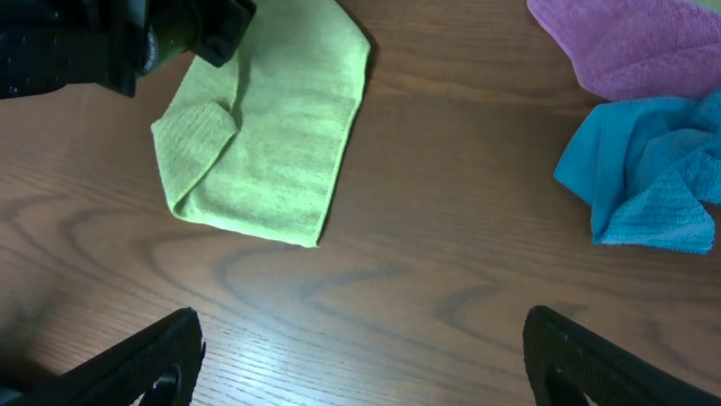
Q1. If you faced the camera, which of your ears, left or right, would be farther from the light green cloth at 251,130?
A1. left

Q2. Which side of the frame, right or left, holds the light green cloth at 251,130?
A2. left

